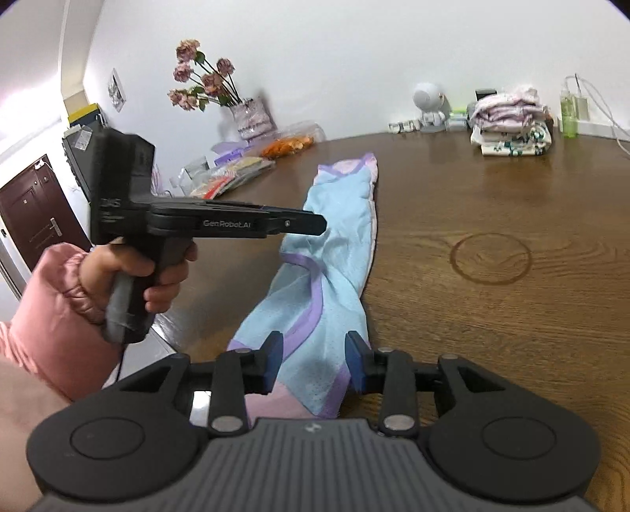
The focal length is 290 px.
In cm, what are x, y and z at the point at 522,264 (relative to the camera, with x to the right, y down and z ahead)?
(17.5, -0.3, 20.3)

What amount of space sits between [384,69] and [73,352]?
3.004 feet

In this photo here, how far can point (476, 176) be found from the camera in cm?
36.7

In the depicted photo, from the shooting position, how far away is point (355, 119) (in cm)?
85.4

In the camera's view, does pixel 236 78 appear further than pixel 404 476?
Yes

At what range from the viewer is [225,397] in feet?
0.220

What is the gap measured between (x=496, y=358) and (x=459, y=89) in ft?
2.389

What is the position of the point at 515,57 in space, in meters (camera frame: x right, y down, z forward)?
(0.474, -0.498, 0.432)

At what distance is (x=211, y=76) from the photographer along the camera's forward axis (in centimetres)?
83.0

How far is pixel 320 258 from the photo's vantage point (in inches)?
11.57

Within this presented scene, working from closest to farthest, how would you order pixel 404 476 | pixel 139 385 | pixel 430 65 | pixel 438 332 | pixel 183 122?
pixel 404 476
pixel 139 385
pixel 438 332
pixel 430 65
pixel 183 122

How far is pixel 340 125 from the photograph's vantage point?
90.5 centimetres

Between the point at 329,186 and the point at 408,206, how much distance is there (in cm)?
16.5

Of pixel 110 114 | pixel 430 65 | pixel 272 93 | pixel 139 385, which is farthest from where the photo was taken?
pixel 110 114

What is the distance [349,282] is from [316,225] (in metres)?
0.056

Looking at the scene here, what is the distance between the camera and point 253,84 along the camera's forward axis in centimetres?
99.3

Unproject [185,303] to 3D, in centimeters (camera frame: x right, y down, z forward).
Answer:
(-16.5, 4.5, 34.3)

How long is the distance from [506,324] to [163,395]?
0.201 meters

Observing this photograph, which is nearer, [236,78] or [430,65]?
[430,65]

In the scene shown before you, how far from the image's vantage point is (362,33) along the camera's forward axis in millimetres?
635

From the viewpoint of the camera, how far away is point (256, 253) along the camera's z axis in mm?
386

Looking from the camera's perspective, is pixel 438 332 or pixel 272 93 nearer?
pixel 438 332
